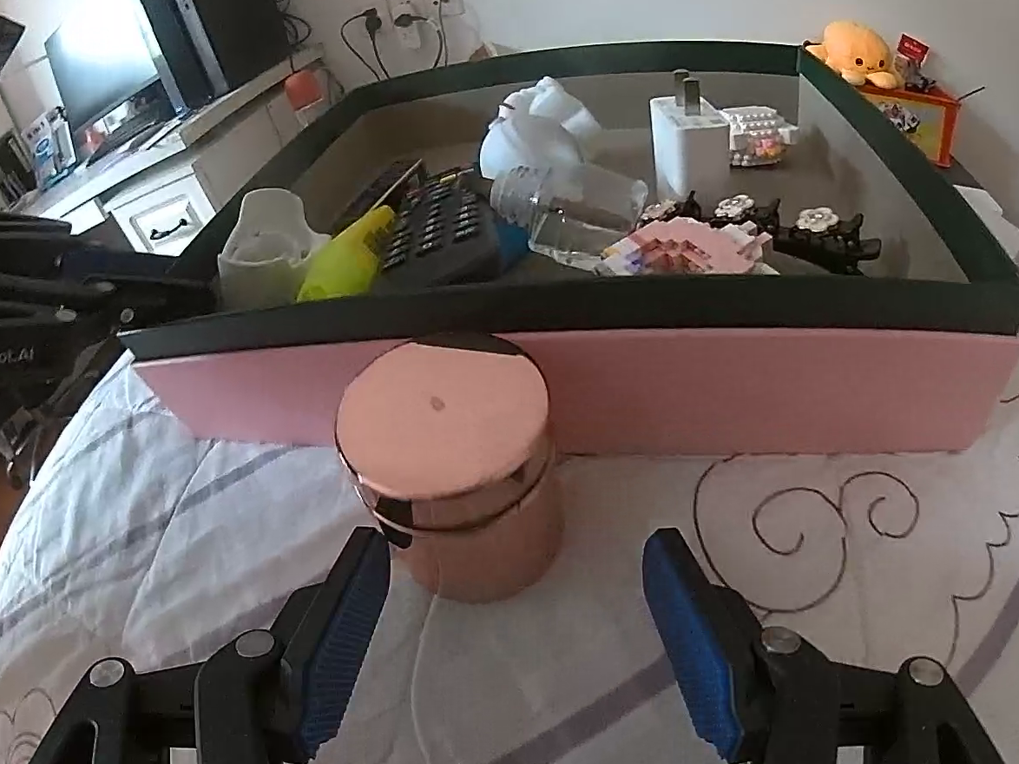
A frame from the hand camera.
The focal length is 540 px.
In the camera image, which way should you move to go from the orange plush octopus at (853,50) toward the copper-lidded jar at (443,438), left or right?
Left.
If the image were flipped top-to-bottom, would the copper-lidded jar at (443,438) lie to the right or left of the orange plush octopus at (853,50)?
Left.
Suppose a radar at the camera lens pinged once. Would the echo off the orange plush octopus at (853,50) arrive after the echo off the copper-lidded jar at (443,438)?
Yes.
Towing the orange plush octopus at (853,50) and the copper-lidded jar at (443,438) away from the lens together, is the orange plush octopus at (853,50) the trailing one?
No.
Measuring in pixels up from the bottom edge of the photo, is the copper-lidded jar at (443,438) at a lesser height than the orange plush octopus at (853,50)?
Yes.
